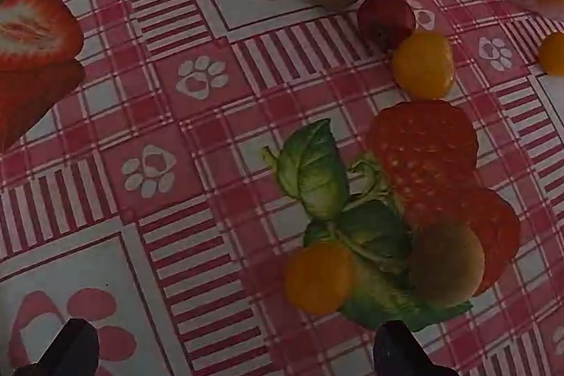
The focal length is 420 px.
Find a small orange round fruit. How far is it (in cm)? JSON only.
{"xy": [317, 280], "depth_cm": 11.5}
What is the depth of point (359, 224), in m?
0.134
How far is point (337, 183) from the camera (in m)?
0.138
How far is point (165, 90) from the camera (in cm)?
14.7
